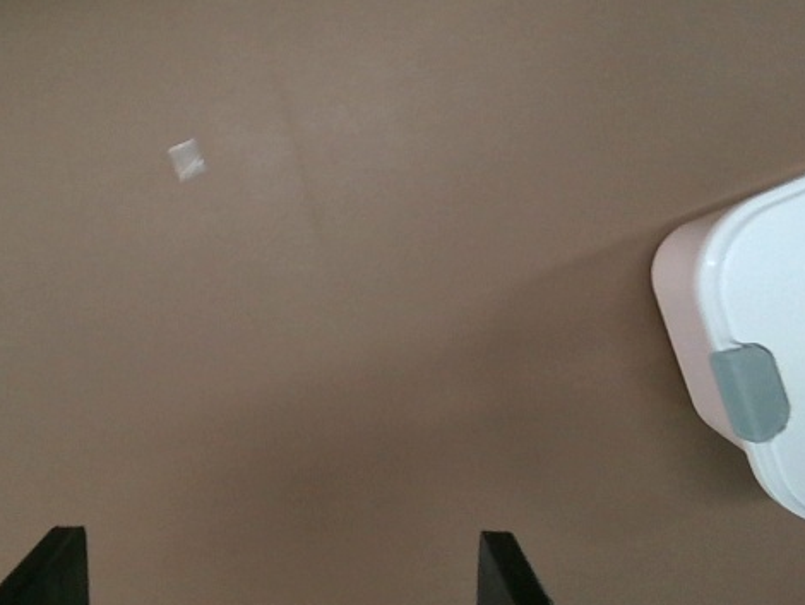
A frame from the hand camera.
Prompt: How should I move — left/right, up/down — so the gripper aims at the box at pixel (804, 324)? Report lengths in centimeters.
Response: Move 33 cm to the right and 2 cm up.

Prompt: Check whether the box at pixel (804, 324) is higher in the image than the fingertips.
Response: Yes.

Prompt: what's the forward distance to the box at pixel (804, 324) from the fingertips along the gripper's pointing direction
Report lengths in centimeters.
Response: 27 cm in the pointing direction.

